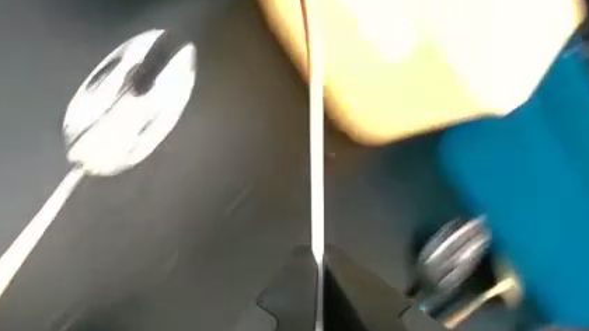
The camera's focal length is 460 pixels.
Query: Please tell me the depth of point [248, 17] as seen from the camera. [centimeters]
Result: From the viewpoint of this photo, point [248, 17] is 24.1 centimeters away.
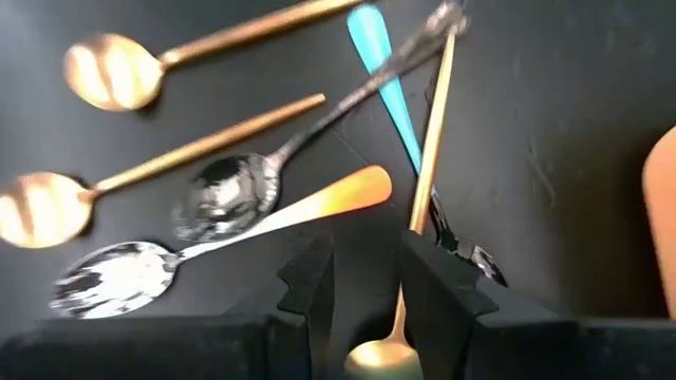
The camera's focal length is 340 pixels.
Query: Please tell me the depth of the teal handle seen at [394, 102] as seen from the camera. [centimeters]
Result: From the viewpoint of this photo, the teal handle seen at [394, 102] is 16.5 centimeters away.
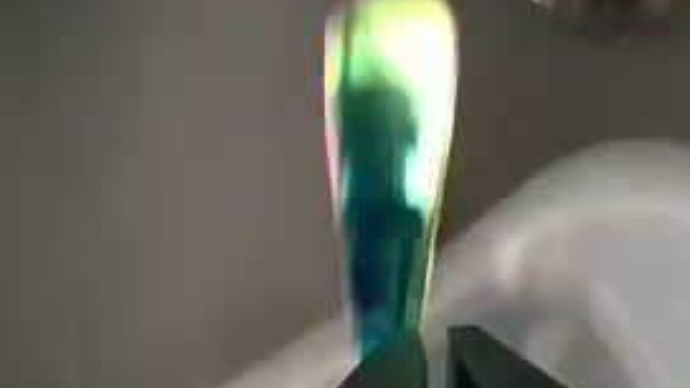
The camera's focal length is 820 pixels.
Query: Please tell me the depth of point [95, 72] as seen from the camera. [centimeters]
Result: From the viewpoint of this photo, point [95, 72] is 20.4 centimeters away.
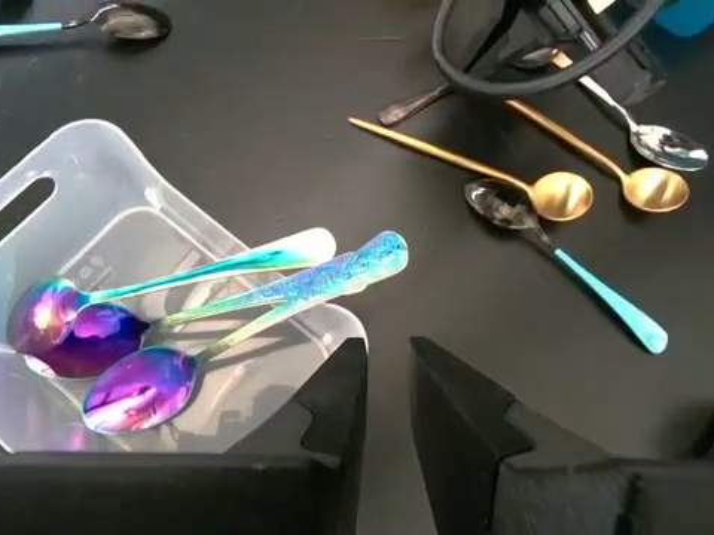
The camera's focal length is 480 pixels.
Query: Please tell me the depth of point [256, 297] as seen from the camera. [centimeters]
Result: From the viewpoint of this photo, point [256, 297] is 25.2 centimeters away.
